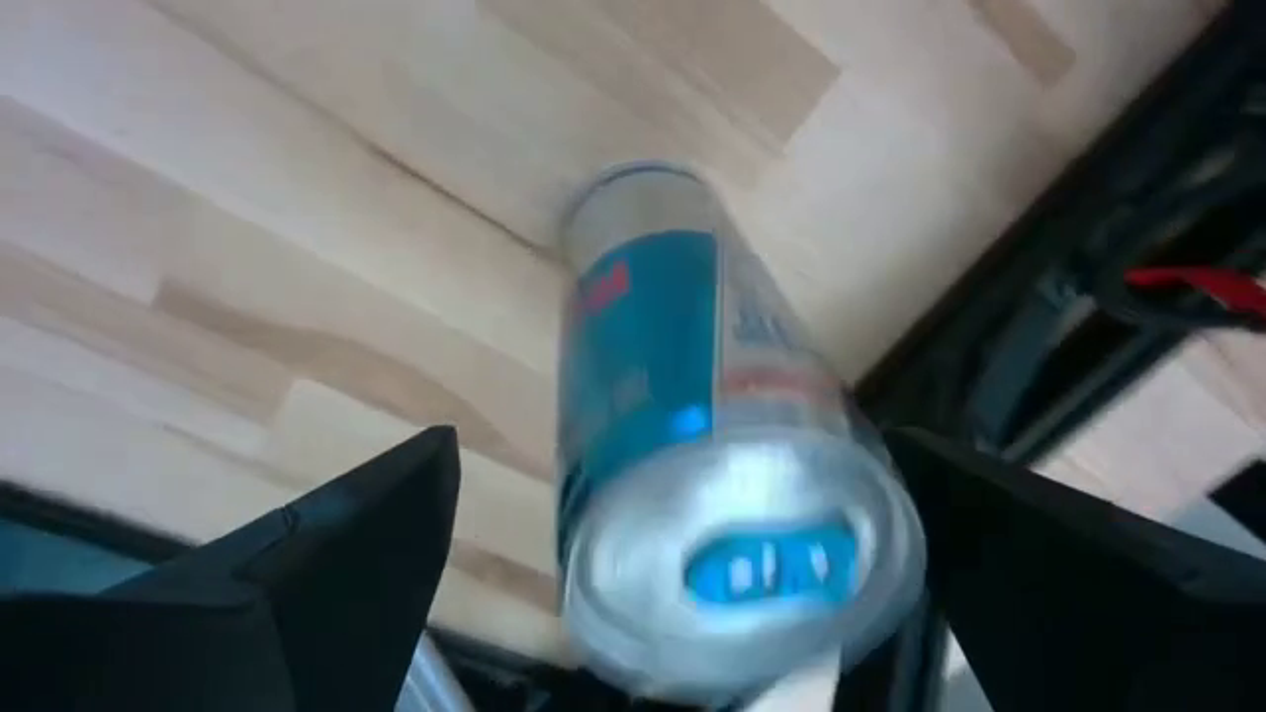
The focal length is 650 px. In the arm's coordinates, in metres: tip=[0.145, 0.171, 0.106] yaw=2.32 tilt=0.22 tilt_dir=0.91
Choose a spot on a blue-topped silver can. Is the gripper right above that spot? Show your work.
Blue-topped silver can: pixel (740, 534)
Spot straight below the gripper: (690, 460)
Error right in the picture ≈ 0.004 m
Error up in the picture ≈ 0.006 m (measured in the arm's xy plane; from this camera angle, the point appears below the landing spot)
Picture right, in the arm's axes = (cos(yaw), sin(yaw)) = (cos(2.32), sin(2.32)) = (-0.681, 0.732)
Picture up, in the arm's axes = (-sin(yaw), cos(yaw)) = (-0.732, -0.681)
Move = error right × picture right + error up × picture up = 0.004 × (-0.681, 0.732) + 0.006 × (-0.732, -0.681) = (-0.007, -0.001) m
New position = tip + move = (0.145, 0.171) + (-0.007, -0.001) = (0.138, 0.170) m
Length of the move = √((-0.007)² + (-0.001)²) = 0.007 m
Lined up (within 0.02 m)? 0.007 < 0.02, so yes
